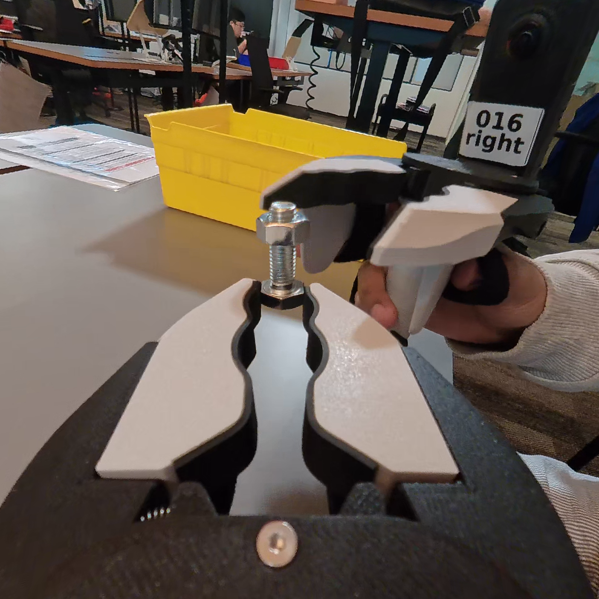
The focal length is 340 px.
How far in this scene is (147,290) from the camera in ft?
0.96

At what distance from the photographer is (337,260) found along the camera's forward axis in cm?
20.1

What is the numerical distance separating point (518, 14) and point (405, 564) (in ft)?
0.74

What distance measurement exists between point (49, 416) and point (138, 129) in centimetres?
393.1

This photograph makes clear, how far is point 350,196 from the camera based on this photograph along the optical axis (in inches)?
6.47

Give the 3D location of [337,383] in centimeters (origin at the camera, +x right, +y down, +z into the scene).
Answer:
(0.9, 2.0, 8.2)

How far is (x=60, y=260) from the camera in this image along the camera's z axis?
12.06 inches

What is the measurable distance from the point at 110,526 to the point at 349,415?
0.157ft

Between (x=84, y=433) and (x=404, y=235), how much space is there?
0.10 meters

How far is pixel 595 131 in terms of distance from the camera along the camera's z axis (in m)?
1.82

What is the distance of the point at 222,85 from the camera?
1315mm

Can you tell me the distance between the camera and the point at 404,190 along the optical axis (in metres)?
0.18

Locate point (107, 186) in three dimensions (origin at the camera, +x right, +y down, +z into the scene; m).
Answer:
(-0.264, -0.155, 0.464)

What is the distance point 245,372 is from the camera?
8.3 cm

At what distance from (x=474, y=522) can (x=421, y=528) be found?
11 mm

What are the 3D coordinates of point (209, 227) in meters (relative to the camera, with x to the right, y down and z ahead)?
(-0.109, -0.086, 0.413)

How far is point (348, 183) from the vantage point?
16.0 centimetres
